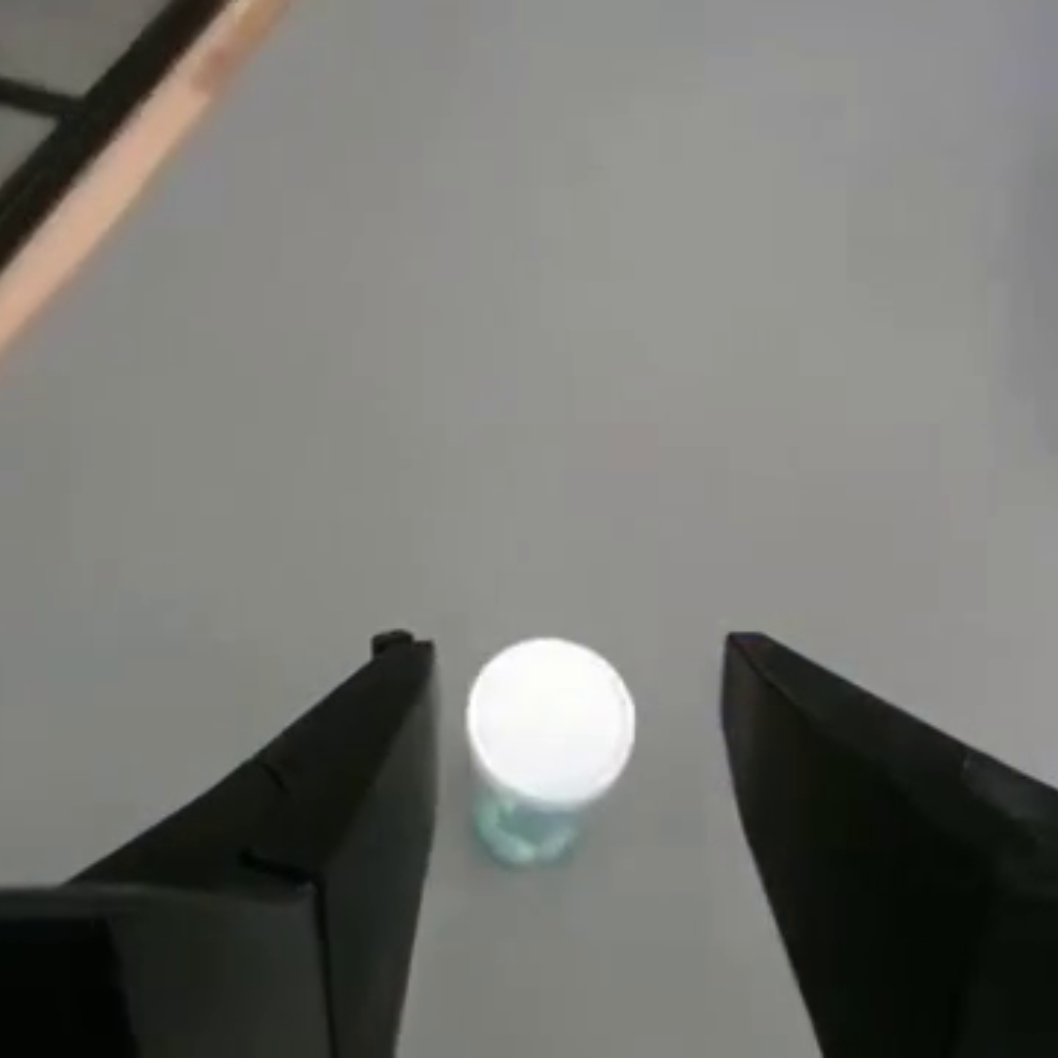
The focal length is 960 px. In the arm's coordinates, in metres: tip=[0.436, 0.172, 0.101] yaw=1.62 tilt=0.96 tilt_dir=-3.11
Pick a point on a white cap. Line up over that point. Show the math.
White cap: at (548, 721)
Where the gripper would land: (552, 919)
Gap right in the picture: about -0.003 m
Gap up in the picture: about 0.020 m
Picture right, in the arm's axes = (cos(yaw), sin(yaw)) = (cos(1.62), sin(1.62)) = (-0.049, 0.999)
Picture up, in the arm's axes = (-sin(yaw), cos(yaw)) = (-0.999, -0.049)
Move = gap right * picture right + gap up * picture up = -0.003 * (-0.049, 0.999) + 0.020 * (-0.999, -0.049) = (-0.020, -0.004) m
Target = tip + move = (0.436, 0.172) + (-0.020, -0.004) = (0.416, 0.168) m
Distance to move = sqrt((-0.020)^2 + (-0.004)^2) = 0.02040 m
Lined up already (within 0.02 m)? 0.02040 >= 0.02, so no
